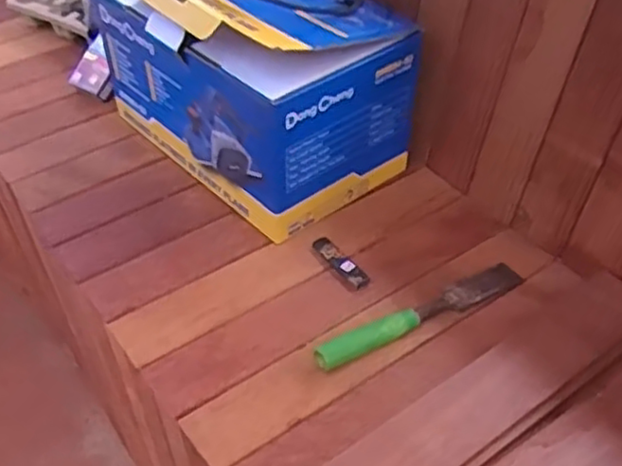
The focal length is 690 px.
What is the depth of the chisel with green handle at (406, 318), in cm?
66.9
